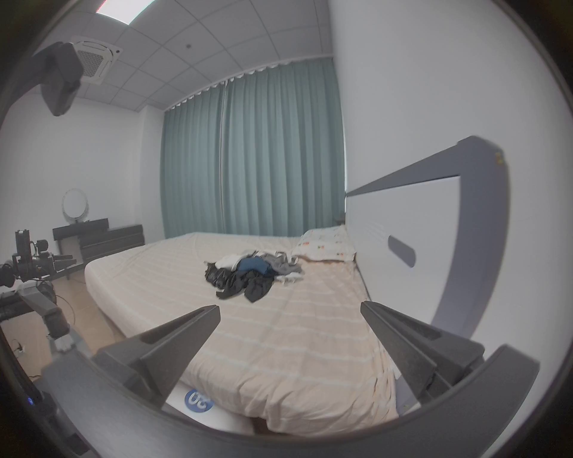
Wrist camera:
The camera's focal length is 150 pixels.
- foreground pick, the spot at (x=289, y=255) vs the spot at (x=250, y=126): the spot at (x=289, y=255)
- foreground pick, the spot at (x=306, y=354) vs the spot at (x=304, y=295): the spot at (x=306, y=354)
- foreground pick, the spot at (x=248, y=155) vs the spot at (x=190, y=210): the spot at (x=248, y=155)
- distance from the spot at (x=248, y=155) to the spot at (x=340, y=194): 1.3 metres
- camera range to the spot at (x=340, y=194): 1.8 metres
